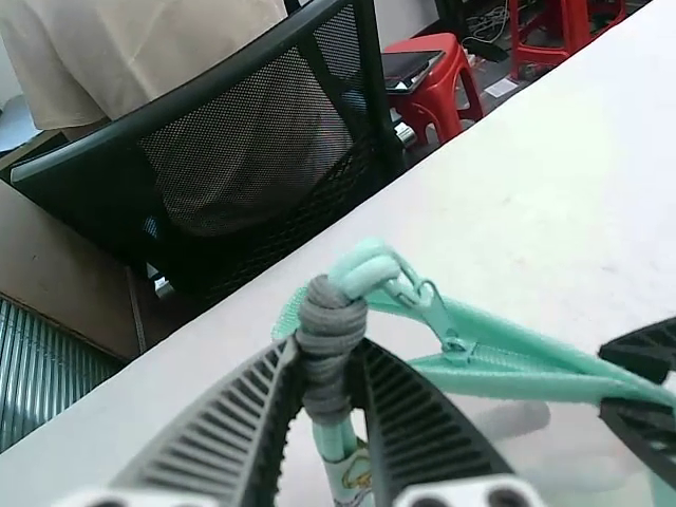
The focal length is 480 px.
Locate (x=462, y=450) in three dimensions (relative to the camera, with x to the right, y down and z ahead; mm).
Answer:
(22, 34, 84)

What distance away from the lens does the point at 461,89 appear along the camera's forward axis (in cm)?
159.1

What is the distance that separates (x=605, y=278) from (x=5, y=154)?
1606 millimetres

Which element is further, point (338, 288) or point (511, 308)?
point (511, 308)

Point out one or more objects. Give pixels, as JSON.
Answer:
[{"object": "grey-wrapped pull cord", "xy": [322, 306]}]

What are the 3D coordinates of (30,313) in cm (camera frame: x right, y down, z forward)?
(-65.5, 12.3, 101.5)

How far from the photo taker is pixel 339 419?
0.13m

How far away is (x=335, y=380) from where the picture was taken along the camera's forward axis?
0.404 feet

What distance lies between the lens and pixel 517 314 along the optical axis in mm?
381

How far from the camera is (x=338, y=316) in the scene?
0.384 ft

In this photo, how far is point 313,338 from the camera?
0.12m

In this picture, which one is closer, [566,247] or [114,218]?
[566,247]

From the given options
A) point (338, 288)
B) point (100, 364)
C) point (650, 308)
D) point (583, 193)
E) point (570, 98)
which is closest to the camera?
point (338, 288)

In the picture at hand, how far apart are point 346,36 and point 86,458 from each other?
557 mm

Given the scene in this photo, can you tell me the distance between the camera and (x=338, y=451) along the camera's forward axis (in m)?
0.14

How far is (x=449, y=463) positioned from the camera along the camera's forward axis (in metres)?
0.08

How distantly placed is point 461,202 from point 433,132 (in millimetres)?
1005

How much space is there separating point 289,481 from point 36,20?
29.64 inches
